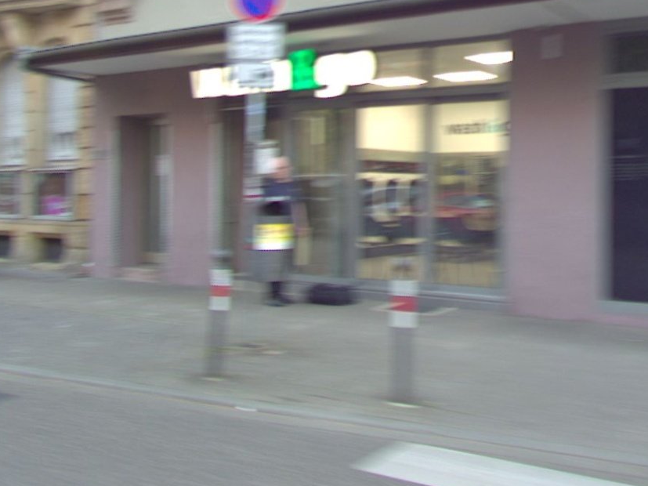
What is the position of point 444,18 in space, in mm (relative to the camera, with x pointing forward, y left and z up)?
(7575, -1202, 2174)

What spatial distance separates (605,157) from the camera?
24.1ft

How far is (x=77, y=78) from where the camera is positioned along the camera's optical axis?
12267mm

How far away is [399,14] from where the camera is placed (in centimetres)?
763

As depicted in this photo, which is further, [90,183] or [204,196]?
[90,183]

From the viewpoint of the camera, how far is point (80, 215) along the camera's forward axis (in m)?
13.0

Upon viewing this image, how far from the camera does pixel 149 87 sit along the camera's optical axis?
1167cm

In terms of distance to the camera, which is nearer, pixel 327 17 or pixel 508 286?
pixel 327 17

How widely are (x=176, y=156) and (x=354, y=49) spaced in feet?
10.7

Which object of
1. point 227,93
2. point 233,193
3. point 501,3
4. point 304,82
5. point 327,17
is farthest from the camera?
point 233,193

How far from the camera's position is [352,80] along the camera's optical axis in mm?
8739

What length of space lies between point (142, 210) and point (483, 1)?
7138 millimetres

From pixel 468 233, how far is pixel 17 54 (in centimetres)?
915

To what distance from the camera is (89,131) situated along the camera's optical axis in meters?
12.6

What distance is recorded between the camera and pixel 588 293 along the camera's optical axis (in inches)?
298

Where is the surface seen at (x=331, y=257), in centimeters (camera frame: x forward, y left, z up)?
(1008, -12, -17)

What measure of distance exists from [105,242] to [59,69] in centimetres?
254

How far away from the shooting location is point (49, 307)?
391 inches

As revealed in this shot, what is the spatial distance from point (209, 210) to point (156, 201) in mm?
1589

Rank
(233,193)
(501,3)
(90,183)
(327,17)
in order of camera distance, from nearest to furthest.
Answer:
(501,3)
(327,17)
(233,193)
(90,183)

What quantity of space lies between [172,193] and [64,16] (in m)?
3.84

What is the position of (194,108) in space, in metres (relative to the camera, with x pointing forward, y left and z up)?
(11.10, 1.73, 1.81)

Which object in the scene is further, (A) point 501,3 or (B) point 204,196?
(B) point 204,196
